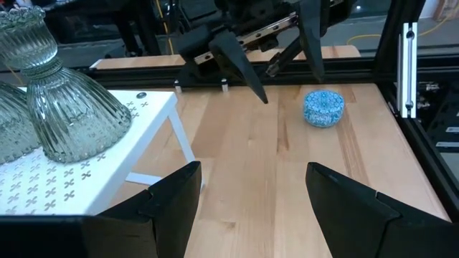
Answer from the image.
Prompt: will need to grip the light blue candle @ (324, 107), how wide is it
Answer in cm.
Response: 6.0 cm

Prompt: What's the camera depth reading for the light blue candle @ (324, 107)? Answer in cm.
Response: 36.3 cm

